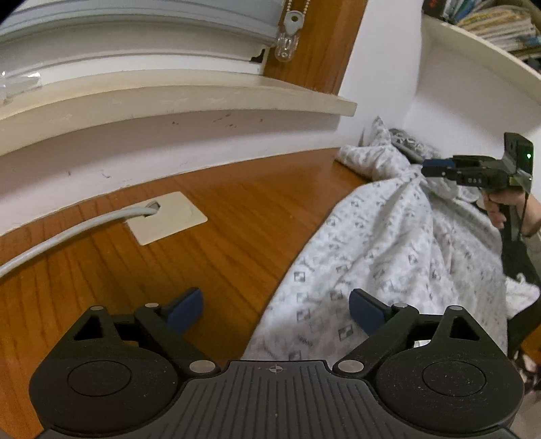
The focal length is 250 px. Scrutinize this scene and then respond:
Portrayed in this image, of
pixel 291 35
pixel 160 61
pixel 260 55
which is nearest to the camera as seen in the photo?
pixel 160 61

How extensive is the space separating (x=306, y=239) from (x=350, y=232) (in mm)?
50

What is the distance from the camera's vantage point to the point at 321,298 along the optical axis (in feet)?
0.58

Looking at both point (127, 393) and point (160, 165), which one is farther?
point (160, 165)

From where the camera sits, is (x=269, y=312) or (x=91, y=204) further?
(x=91, y=204)

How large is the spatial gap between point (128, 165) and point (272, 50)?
29.8 cm

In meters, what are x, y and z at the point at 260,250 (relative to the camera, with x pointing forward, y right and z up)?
(0.211, -0.014, -0.017)

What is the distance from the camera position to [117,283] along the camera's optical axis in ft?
0.48

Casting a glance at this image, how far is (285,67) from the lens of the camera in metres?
0.34

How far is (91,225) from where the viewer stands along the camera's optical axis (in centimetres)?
16.4

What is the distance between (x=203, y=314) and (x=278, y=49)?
0.38 meters

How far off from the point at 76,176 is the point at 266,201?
0.20m

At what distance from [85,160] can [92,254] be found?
9.1cm

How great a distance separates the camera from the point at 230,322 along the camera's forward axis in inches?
5.99

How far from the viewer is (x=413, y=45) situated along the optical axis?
50.9 centimetres

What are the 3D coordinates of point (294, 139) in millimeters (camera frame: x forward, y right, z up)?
(393, 29, 147)

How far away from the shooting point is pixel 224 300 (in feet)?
0.54

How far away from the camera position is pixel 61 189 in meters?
0.17

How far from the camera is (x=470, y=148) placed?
2.238 ft

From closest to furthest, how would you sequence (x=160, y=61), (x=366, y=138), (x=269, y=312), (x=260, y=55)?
(x=269, y=312) → (x=160, y=61) → (x=260, y=55) → (x=366, y=138)

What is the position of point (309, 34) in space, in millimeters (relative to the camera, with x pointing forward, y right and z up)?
(294, 50, 296)

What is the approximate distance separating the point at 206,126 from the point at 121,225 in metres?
0.14

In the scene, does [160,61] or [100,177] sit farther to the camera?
[160,61]
